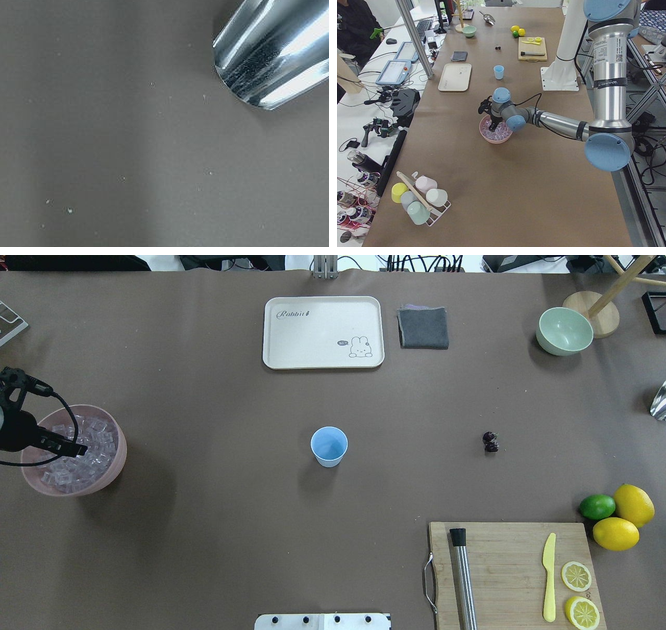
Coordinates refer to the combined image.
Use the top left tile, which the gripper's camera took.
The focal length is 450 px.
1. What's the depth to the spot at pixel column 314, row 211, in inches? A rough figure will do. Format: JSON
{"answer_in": 14}
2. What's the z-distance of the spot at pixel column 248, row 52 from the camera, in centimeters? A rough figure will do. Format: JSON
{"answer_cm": 35}
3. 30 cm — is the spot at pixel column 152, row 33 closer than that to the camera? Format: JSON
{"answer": false}
